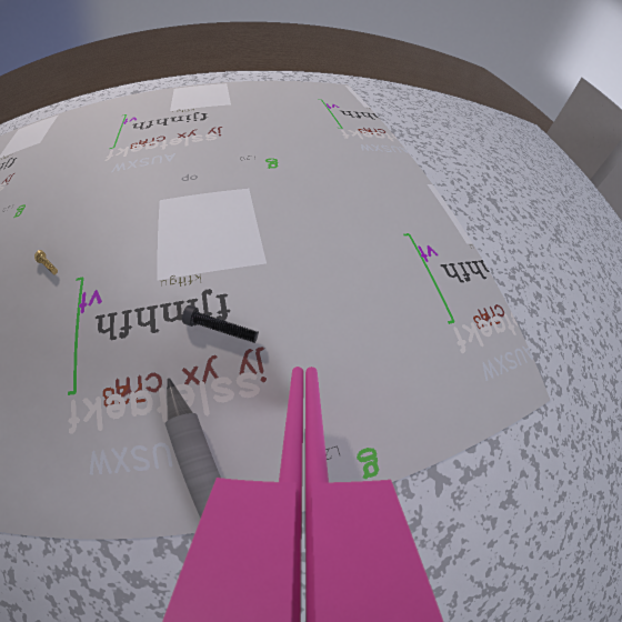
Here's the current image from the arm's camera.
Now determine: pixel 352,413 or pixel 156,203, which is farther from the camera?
pixel 156,203
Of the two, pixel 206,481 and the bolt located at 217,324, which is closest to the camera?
pixel 206,481
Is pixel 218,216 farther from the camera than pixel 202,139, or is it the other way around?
pixel 202,139
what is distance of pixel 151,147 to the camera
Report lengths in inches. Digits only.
8.1
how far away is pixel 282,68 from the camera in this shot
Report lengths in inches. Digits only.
71.8
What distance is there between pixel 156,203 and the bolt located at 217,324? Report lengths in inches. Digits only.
4.0
